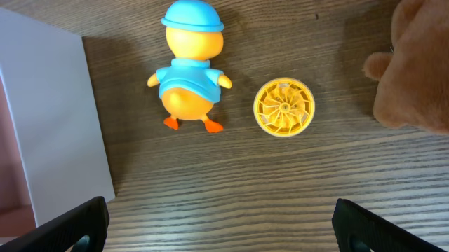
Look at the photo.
Q: After rotating the image 180 degrees, does the yellow disc appear to the left of the brown plush toy?
A: no
Q: If the brown plush toy were shoved sideways into the duck, which side of the brown plush toy would take the hit, right or left, as the camera sees it?
A: left
Q: In image pixel coordinates, with x growing rightward, does the duck have a larger x value than the yellow disc?
A: no
